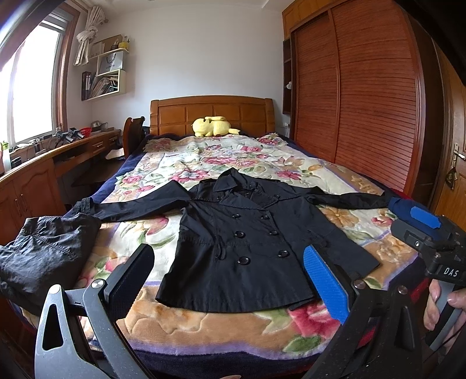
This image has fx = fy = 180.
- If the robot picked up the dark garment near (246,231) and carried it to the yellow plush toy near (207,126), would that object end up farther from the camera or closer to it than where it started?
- Farther.
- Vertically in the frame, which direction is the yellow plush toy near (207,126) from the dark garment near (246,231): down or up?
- Up.
